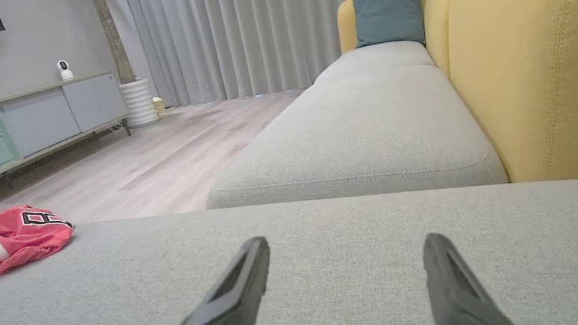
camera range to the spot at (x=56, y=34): 329cm.
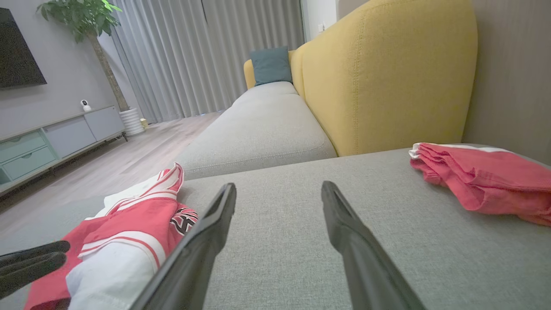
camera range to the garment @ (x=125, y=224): 25cm.
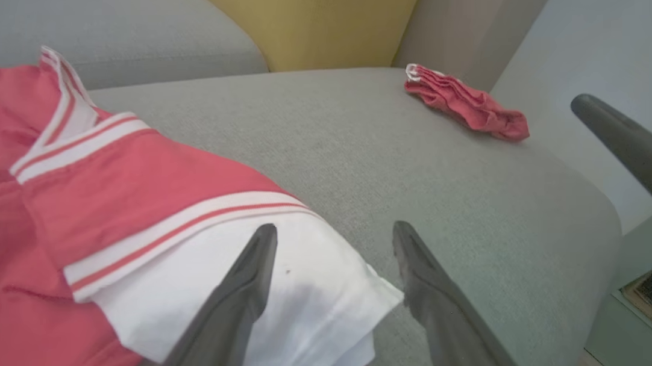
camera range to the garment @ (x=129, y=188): 15cm.
